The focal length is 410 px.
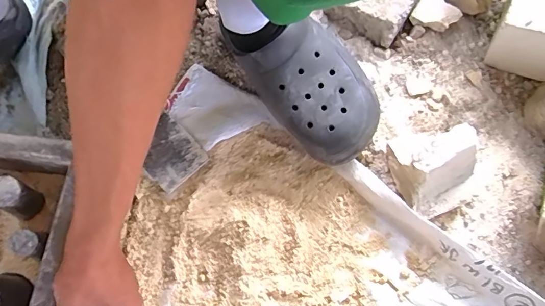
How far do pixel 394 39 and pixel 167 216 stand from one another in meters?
0.373

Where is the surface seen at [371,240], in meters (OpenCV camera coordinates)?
(0.117, 0.103, 0.480)

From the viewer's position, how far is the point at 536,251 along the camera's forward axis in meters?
0.472

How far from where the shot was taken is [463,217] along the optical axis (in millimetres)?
482

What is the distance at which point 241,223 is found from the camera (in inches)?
18.80

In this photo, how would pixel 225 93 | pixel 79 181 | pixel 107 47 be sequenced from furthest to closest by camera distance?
pixel 225 93 > pixel 79 181 > pixel 107 47

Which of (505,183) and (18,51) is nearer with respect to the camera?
(505,183)

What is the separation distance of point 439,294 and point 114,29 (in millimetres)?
428

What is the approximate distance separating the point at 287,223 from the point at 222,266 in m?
0.091

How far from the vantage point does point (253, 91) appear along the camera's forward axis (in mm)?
550

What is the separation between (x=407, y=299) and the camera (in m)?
0.460

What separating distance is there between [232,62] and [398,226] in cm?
30.4

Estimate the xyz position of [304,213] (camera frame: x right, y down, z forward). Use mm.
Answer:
(39, 73, 491)

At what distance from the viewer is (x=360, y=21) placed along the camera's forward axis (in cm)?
54.1

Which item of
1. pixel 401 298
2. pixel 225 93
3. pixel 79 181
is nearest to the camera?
pixel 79 181

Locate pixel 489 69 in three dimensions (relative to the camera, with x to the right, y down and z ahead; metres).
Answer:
(0.291, -0.113, 0.550)

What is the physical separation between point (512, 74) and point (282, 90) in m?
0.323

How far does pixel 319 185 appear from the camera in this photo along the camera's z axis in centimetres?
49.3

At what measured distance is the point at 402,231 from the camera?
0.481 meters

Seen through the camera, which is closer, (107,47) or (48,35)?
(107,47)

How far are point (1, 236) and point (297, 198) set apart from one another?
0.328 metres

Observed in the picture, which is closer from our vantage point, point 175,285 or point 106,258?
point 106,258

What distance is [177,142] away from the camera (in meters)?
0.524
